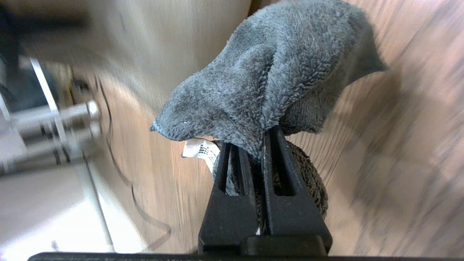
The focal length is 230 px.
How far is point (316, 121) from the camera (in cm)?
13.1
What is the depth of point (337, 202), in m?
0.272
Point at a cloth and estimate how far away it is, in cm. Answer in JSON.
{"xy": [268, 79], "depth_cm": 11.4}
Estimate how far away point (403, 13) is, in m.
0.181
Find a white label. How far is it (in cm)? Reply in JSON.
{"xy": [197, 152], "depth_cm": 13.2}
